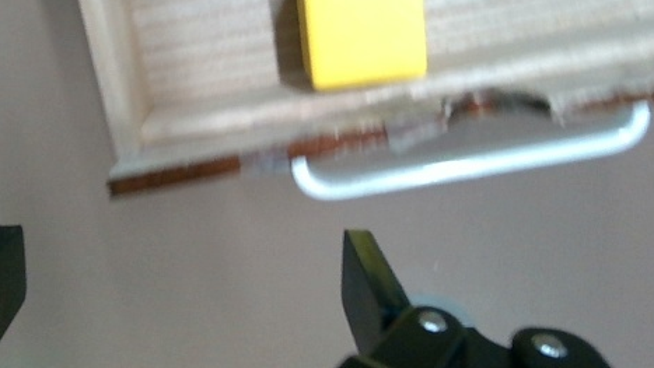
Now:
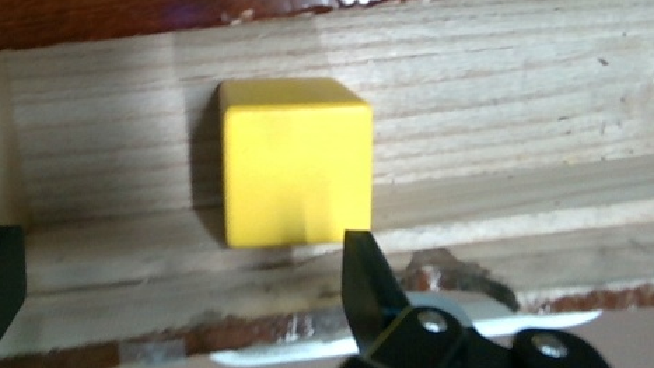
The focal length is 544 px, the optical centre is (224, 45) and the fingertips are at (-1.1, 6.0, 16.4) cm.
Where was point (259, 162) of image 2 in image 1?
[333, 19]
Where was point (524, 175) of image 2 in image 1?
[563, 34]
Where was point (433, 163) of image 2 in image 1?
[481, 31]
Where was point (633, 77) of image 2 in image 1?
out of view
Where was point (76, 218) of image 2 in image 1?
[187, 98]
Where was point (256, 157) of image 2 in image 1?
[330, 16]
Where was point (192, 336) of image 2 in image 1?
[293, 146]
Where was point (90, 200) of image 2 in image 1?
[197, 83]
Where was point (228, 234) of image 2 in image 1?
[314, 79]
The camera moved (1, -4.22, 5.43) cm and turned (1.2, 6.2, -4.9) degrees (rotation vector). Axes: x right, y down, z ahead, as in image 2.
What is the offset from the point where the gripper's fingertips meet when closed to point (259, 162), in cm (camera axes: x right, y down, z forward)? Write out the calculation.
In image 1: (333, 19)
Lens distortion: small
With the camera's turn undone = (333, 19) rotated by (-1.2, -6.2, 4.9) degrees = (274, 37)
Disparity in y = 37 - 162 = -125 px
Pixels from centre = 37 - 45 = -8 px
Depth = (focal length * move down - pixels from centre * move ahead) / disparity = (544 * (-4.22) - (-8) * 5.43) / (-125) = (-2295.68 - (-43.44)) / (-125) = -2252.24 / (-125) = 18.0 cm
Right of the camera = (x - centre x) * depth / focal length = (259 - 224) * 18.0 / 544 = 1.2 cm
Down from the camera = (y - centre y) * depth / focal length = (162 - 45) * 18.0 / 544 = 3.9 cm
Offset = (right, down, depth) - fingertips = (1.2, 3.9, 18.0) - (-1.1, 6.0, 16.4) = (2.3, -2.1, 1.6) cm
If I closed now, would that point be between the fingertips? no
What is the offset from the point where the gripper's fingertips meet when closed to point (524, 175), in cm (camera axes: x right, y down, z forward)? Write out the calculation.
In image 1: (563, 34)
Lens distortion: small
With the camera's turn undone = (563, 34) rotated by (-1.2, -6.2, 4.9) degrees = (486, 71)
Disparity in y = 71 - 175 = -104 px
Pixels from centre = 71 - 45 = 26 px
Depth = (focal length * move down - pixels from centre * move ahead) / disparity = (544 * (-4.22) - 26 * 5.43) / (-104) = (-2295.68 - 141.18) / (-104) = -2436.86 / (-104) = 23.4 cm
Right of the camera: about 13.0 cm
Down from the camera: about 5.7 cm
Offset = (right, down, depth) - fingertips = (13.0, 5.7, 23.4) - (-1.1, 6.0, 16.4) = (14.1, -0.3, 7.0) cm
If I closed now, would that point be between the fingertips? no
